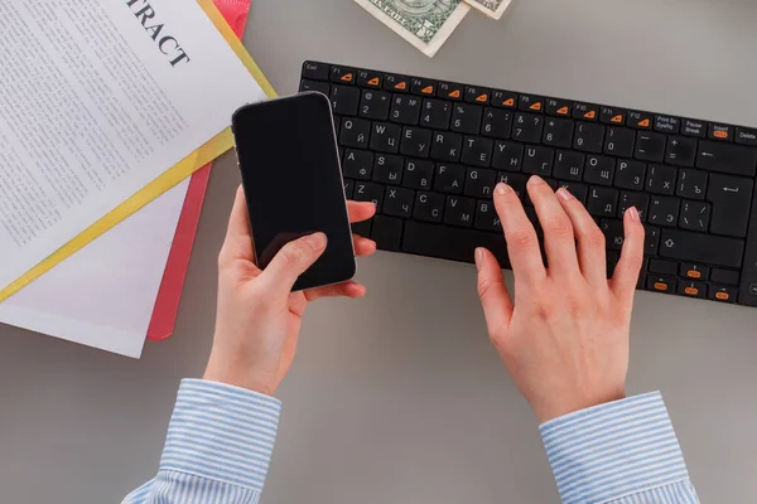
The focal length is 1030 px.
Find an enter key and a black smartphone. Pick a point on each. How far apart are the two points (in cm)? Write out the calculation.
Enter key: pixel (729, 204), depth: about 63.7 cm
Black smartphone: pixel (295, 183), depth: about 60.5 cm
Offset across the image: about 26.7 cm
Depth offset = 63.7 - 60.5 = 3.2 cm
Straight-line distance = sqrt(offset across the image^2 + depth offset^2) = sqrt(26.7^2 + 3.2^2) = 26.9 cm
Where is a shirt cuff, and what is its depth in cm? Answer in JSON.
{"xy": [221, 434], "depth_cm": 59.5}
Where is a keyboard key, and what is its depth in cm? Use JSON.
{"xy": [452, 242], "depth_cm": 64.3}
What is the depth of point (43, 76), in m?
0.663
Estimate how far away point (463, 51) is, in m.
0.669
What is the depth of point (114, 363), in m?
0.662
